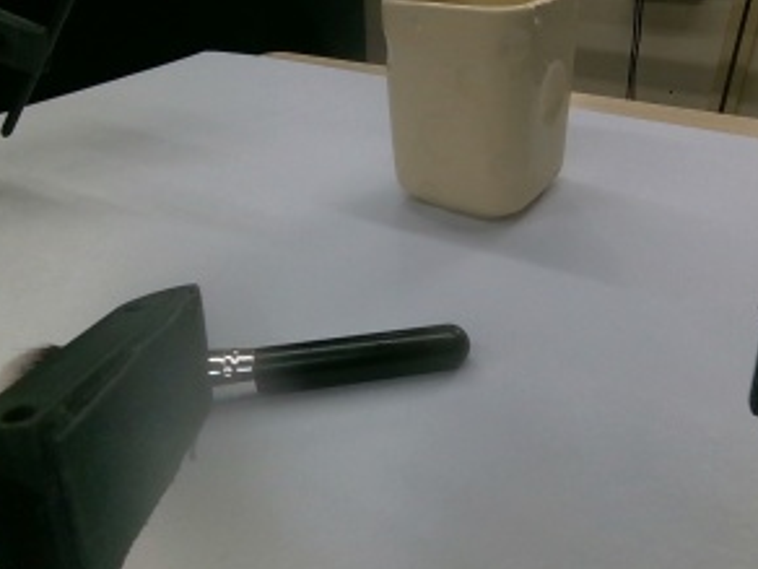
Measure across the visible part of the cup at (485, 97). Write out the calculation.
Physical size ~ 9.3 cm
Edges: (390, 97), (567, 97)
Size in pixels = 567 - 390 = 177 px
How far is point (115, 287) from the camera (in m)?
0.273
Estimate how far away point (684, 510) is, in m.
0.164
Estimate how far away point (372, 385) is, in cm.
21.1
